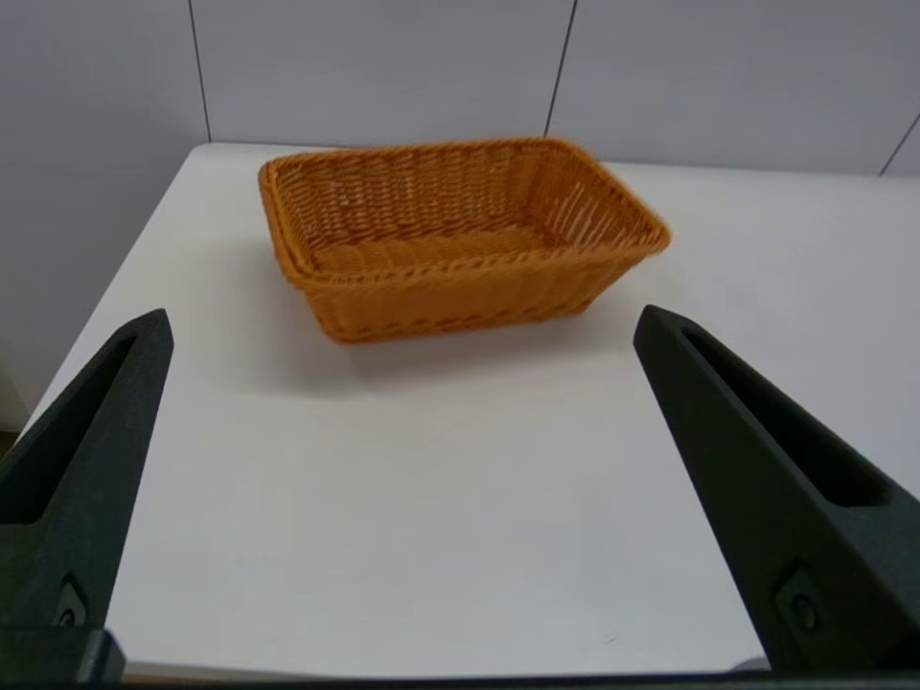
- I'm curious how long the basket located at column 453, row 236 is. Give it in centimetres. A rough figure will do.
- 30 centimetres
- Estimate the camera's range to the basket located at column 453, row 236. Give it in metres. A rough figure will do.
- 0.61 metres
